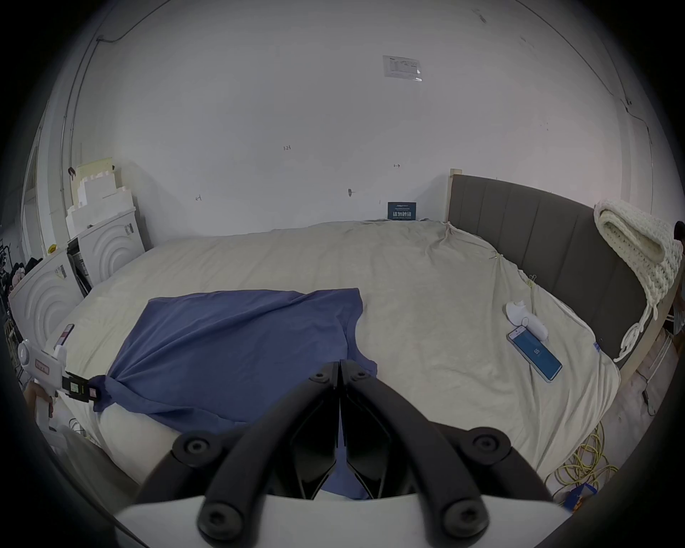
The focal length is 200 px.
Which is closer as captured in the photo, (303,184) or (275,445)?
(275,445)

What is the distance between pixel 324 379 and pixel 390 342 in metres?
0.319

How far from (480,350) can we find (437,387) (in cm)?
13.0

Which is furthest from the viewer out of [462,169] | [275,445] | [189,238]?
[189,238]

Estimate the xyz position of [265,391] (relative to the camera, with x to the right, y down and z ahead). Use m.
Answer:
(-0.127, 0.193, 0.283)

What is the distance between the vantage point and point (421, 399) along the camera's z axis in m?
0.265

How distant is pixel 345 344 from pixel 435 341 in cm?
18.0

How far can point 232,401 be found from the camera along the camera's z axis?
0.256m

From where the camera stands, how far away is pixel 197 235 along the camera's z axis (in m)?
1.174

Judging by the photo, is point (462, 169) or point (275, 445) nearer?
point (275, 445)

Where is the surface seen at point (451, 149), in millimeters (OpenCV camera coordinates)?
(658, -758, 966)

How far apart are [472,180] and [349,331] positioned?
0.919m

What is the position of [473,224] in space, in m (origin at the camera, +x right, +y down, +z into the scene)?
(0.611, -0.235, 0.802)

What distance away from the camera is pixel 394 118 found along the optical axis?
2.929 ft

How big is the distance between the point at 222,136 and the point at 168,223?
76.5cm

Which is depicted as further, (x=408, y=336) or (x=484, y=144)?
(x=484, y=144)

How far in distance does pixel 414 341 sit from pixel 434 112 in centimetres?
125.0

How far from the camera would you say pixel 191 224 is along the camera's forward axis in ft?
3.722

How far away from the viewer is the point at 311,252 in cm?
75.5

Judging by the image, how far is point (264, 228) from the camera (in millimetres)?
1182

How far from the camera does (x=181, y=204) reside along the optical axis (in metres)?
1.060

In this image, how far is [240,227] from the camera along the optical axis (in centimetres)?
116.8

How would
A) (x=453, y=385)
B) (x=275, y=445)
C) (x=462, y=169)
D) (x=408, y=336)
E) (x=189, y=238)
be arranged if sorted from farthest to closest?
(x=189, y=238) > (x=462, y=169) > (x=408, y=336) > (x=453, y=385) > (x=275, y=445)
